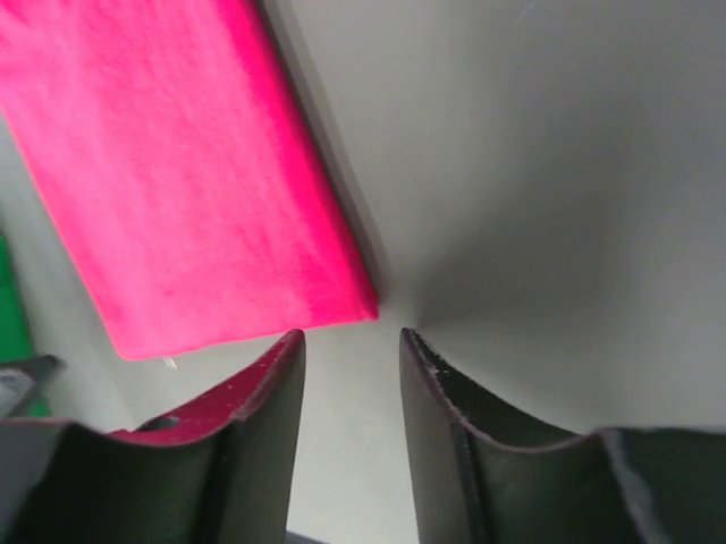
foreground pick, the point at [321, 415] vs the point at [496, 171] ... the point at [496, 171]
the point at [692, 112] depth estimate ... 9 cm
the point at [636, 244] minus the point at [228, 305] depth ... -10 cm
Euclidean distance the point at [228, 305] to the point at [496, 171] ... 14 cm
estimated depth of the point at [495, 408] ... 8 cm
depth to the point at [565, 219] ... 11 cm
